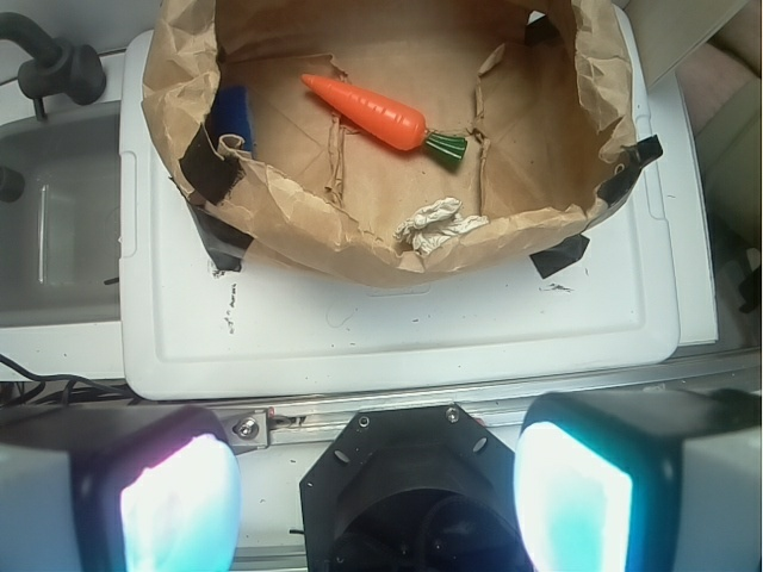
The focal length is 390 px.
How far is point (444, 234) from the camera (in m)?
0.246
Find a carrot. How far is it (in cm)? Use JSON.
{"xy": [394, 122], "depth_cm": 27.7}
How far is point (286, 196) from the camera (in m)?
0.169
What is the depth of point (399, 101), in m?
0.300
